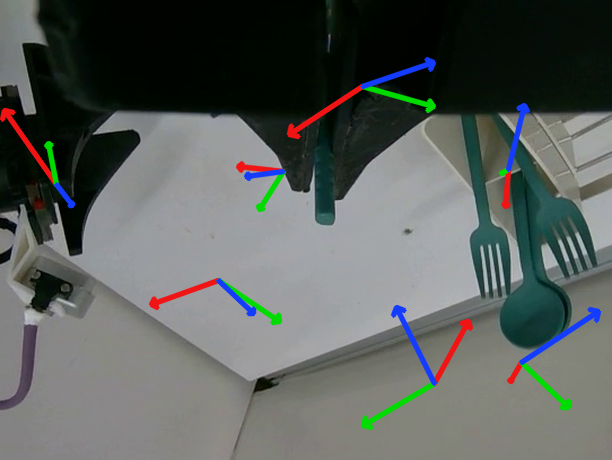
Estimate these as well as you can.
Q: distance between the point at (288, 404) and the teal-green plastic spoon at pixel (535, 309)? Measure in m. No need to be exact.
0.64 m

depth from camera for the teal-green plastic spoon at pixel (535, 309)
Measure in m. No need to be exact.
0.29 m

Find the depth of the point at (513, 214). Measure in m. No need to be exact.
0.31 m

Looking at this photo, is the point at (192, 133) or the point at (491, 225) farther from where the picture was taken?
the point at (192, 133)

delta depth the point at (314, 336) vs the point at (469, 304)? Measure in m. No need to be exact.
0.13 m

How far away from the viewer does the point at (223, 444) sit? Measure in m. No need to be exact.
0.84 m

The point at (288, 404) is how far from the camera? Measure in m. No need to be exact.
0.84 m

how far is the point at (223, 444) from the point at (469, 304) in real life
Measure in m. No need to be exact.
0.54 m

